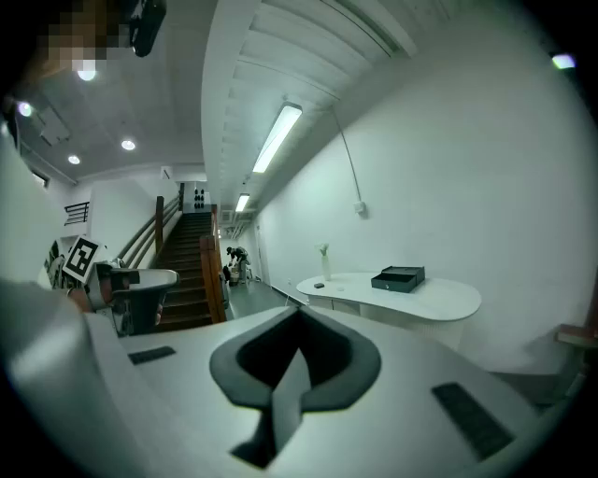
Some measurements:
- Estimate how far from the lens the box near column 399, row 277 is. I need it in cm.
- 72.8 centimeters.
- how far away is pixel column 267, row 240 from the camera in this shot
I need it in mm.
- 3581 millimeters.
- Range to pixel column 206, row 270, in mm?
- 1297 millimeters.
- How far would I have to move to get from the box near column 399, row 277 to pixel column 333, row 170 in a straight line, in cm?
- 122.2 centimeters.
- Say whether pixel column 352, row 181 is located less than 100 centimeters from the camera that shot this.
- No.
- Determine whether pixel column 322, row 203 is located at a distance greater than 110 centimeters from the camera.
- Yes.
